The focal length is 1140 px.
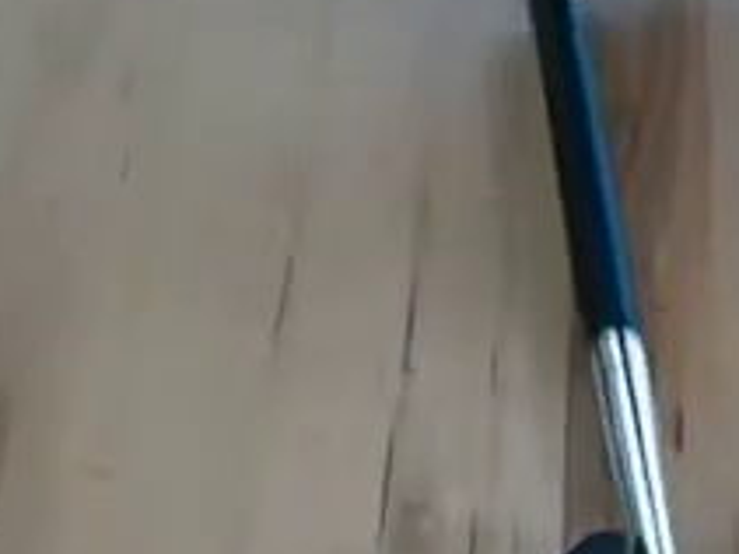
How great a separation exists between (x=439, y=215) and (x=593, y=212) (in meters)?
0.018

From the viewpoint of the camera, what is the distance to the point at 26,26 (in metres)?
0.158

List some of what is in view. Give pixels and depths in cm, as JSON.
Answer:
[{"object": "silver ferrule", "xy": [628, 468], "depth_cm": 11.2}]

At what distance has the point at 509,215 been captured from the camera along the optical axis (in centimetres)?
13.1

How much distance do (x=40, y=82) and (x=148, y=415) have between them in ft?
0.161

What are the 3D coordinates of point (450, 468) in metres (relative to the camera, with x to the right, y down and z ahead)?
(0.008, 0.019, 0.116)

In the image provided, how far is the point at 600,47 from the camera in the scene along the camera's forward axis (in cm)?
14.3

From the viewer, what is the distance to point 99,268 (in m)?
0.137

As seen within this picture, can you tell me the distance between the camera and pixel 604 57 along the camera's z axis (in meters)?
0.142

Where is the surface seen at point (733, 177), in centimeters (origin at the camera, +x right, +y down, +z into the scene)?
(4.2, -1.2, 12.9)

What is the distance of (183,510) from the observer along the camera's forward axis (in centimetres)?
11.9

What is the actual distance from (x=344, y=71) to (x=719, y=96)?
0.046 m

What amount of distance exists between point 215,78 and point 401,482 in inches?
2.32

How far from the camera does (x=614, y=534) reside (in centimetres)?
10.0

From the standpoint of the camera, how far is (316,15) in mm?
152
